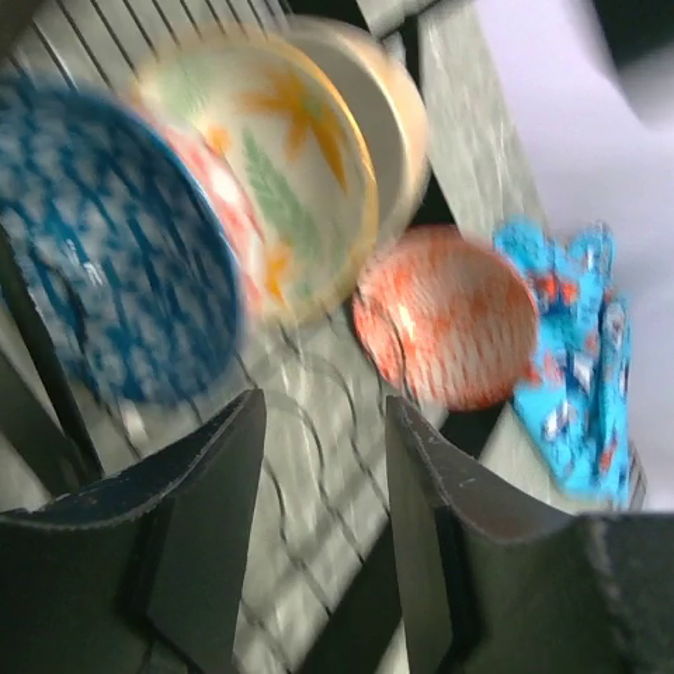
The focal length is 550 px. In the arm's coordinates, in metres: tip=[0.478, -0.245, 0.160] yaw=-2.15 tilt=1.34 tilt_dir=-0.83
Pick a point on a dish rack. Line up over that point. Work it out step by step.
Dish rack: at (318, 611)
Going straight down, the gripper lands at: (120, 449)
Error right in the image ≈ 0.140 m
Error up in the image ≈ -0.073 m
Image right, in the arm's axes = (cos(yaw), sin(yaw)) = (cos(-2.15), sin(-2.15)) = (-0.547, -0.837)
Image up, in the arm's axes = (-sin(yaw), cos(yaw)) = (0.837, -0.547)
Move = error right × image right + error up × image up = 0.140 × (-0.547, -0.837) + (-0.073) × (0.837, -0.547) = (-0.138, -0.077) m
Goal = tip + move = (0.478, -0.245) + (-0.138, -0.077) = (0.340, -0.322) m
Length of the move = √((-0.138)² + (-0.077)²) = 0.158 m
Lined up to begin with (within 0.02 m)? 0.158 ≥ 0.02, so no
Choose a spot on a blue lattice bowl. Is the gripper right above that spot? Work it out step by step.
Blue lattice bowl: at (121, 252)
Going straight down, the gripper lands at: (120, 449)
Error right in the image ≈ -0.020 m
Error up in the image ≈ 0.079 m
Image right, in the arm's axes = (cos(yaw), sin(yaw)) = (cos(-2.15), sin(-2.15)) = (-0.547, -0.837)
Image up, in the arm's axes = (-sin(yaw), cos(yaw)) = (0.837, -0.547)
Move = error right × image right + error up × image up = -0.020 × (-0.547, -0.837) + 0.079 × (0.837, -0.547) = (0.077, -0.026) m
Goal = tip + move = (0.478, -0.245) + (0.077, -0.026) = (0.555, -0.271) m
Length of the move = √(0.077² + (-0.026)²) = 0.081 m
Lined up (within 0.02 m)? 0.081 ≥ 0.02, so no
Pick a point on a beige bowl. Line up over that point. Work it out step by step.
Beige bowl: at (381, 94)
Going straight down, the gripper lands at: (120, 449)
Error right in the image ≈ 0.040 m
Error up in the image ≈ 0.145 m
Image right, in the arm's axes = (cos(yaw), sin(yaw)) = (cos(-2.15), sin(-2.15)) = (-0.547, -0.837)
Image up, in the arm's axes = (-sin(yaw), cos(yaw)) = (0.837, -0.547)
Move = error right × image right + error up × image up = 0.040 × (-0.547, -0.837) + 0.145 × (0.837, -0.547) = (0.099, -0.113) m
Goal = tip + move = (0.478, -0.245) + (0.099, -0.113) = (0.577, -0.358) m
Length of the move = √(0.099² + (-0.113)²) = 0.150 m
Lined up to begin with (within 0.02 m)? 0.150 ≥ 0.02, so no
